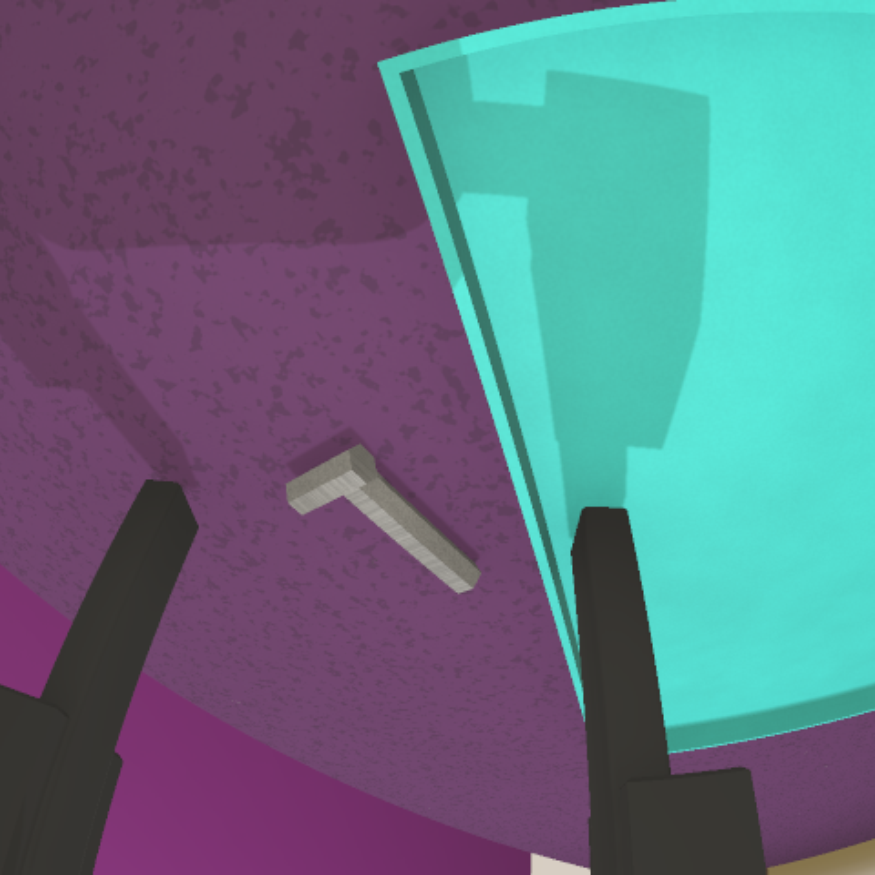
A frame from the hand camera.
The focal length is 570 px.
Is the tray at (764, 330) within 38 millimeters of the gripper's line of approach?
=> no
Is the spot at (330, 376) within 20 millimeters of the gripper's line of approach?
=> no
Along the approach vector, what's the offset from the TCP to the spot at (330, 376) (mm)?
=> 8 millimeters
Is the spot at (452, 792) sitting left or right of the fingertips?
=> right
Give the depth of the tray relative to the camera. Answer in mm.
=> 92 millimeters
In a straight line, how far is the hex key from the fingertips (mm)?
=> 6 millimeters
from the fingertips, is the spot at (505, 808) under 150 millimeters away
=> no
